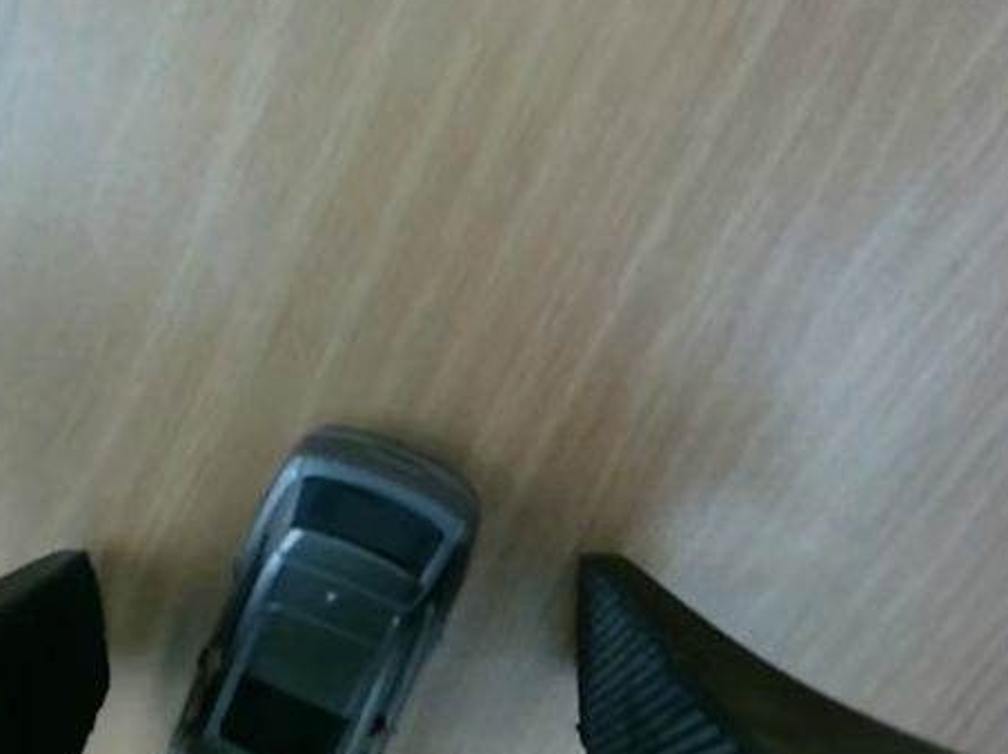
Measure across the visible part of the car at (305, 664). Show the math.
True size ≈ 2.5 cm
Edge pixels: (217, 628), (402, 704)
Size in the image = √((402 - 217)² + (704 - 628)²) = 200 px
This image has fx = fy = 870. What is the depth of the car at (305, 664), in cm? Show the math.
Distance from the camera = focal length × true size / size in the image = 870 × 2.5 / 200 = 10.9 cm
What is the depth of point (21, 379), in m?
0.115
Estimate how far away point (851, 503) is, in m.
0.113
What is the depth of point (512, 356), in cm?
11.1
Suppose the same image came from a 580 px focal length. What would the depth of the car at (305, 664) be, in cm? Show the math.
Distance from the camera = focal length × true size / size in the image = 580 × 2.5 / 200 = 7.2 cm
